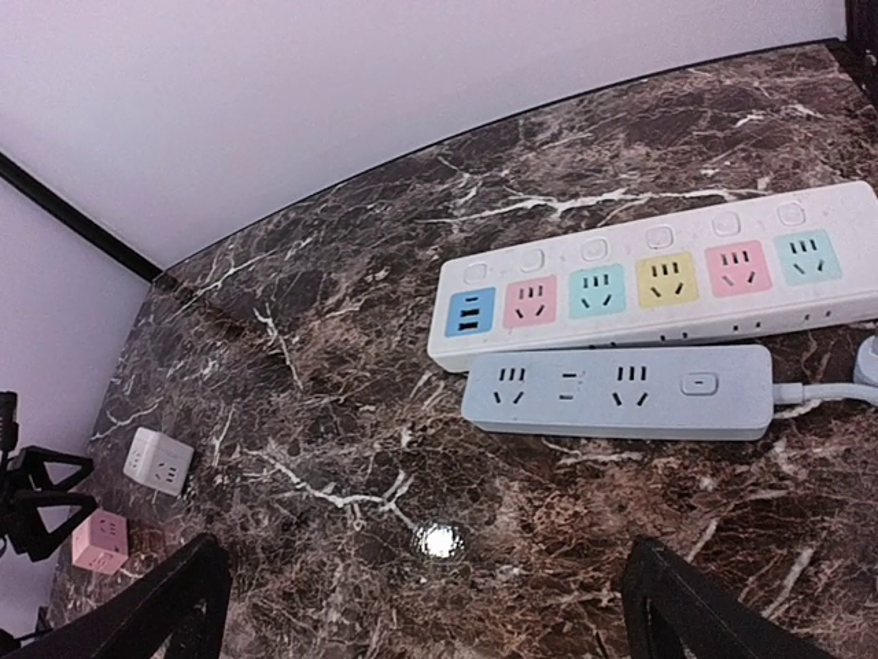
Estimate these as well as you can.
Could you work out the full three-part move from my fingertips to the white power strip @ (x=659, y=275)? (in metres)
0.129 right, 0.011 up and 0.169 forward
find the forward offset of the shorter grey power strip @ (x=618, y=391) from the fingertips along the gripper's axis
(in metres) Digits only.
0.130
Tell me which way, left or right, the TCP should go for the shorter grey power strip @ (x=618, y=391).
right
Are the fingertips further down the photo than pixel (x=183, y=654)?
no
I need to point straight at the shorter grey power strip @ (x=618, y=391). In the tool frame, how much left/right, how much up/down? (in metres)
0.098 right and 0.039 down
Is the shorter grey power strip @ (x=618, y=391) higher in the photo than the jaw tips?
yes
